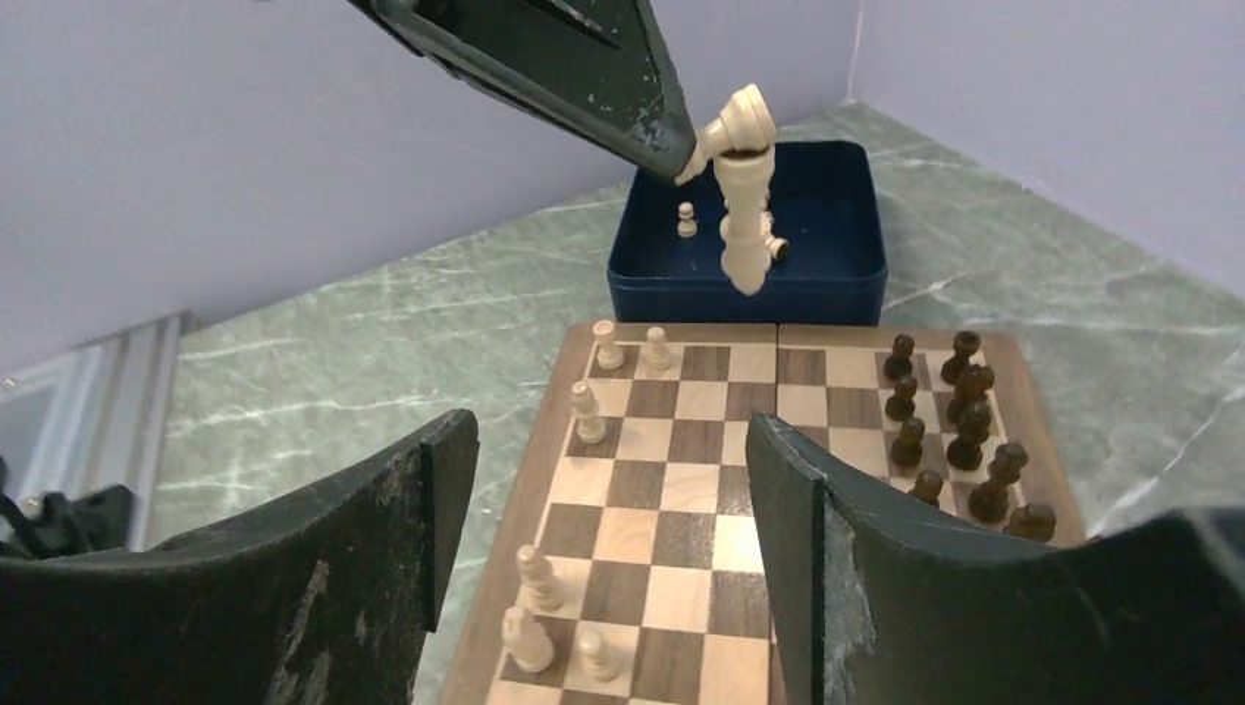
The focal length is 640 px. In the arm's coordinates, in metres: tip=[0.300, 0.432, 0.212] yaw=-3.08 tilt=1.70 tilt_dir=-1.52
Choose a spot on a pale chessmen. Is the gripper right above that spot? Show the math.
Pale chessmen: at (524, 638)
Spot straight below the gripper: below the picture
Gap right in the picture: about -0.057 m
Gap up in the picture: about 0.018 m
Picture right, in the arm's axes = (cos(yaw), sin(yaw)) = (cos(-3.08), sin(-3.08)) = (-0.998, -0.062)
Picture up, in the arm's axes = (-sin(yaw), cos(yaw)) = (0.062, -0.998)
Move = gap right * picture right + gap up * picture up = -0.057 * (-0.998, -0.062) + 0.018 * (0.062, -0.998) = (0.058, -0.014) m
New position = tip + move = (0.300, 0.432) + (0.058, -0.014) = (0.358, 0.418) m
Distance to move = sqrt(0.058^2 + (-0.014)^2) = 0.060 m
Lined up (within 0.02 m)? 0.060 >= 0.02, so no
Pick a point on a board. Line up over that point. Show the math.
Board: at (629, 505)
Spot straight below the gripper: below the picture
Gap right in the picture: about -0.017 m
Gap up in the picture: about 0.096 m
Picture right, in the arm's axes = (cos(yaw), sin(yaw)) = (cos(-3.08), sin(-3.08)) = (-0.998, -0.062)
Picture up, in the arm's axes = (-sin(yaw), cos(yaw)) = (0.062, -0.998)
Move = gap right * picture right + gap up * picture up = -0.017 * (-0.998, -0.062) + 0.096 * (0.062, -0.998) = (0.023, -0.095) m
New position = tip + move = (0.300, 0.432) + (0.023, -0.095) = (0.323, 0.337) m
Distance to move = sqrt(0.023^2 + (-0.095)^2) = 0.098 m
Lined up before moving (within 0.02 m)? 0.098 >= 0.02, so no
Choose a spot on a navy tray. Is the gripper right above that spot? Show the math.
Navy tray: at (822, 290)
Spot straight below the gripper: below the picture
Gap right in the picture: about 0.108 m
Gap up in the picture: about 0.225 m
Picture right, in the arm's axes = (cos(yaw), sin(yaw)) = (cos(-3.08), sin(-3.08)) = (-0.998, -0.062)
Picture up, in the arm's axes = (-sin(yaw), cos(yaw)) = (0.062, -0.998)
Move = gap right * picture right + gap up * picture up = 0.108 * (-0.998, -0.062) + 0.225 * (0.062, -0.998) = (-0.094, -0.231) m
New position = tip + move = (0.300, 0.432) + (-0.094, -0.231) = (0.206, 0.201) m
Distance to move = sqrt((-0.094)^2 + (-0.231)^2) = 0.249 m
Lined up (within 0.02 m)? 0.249 >= 0.02, so no
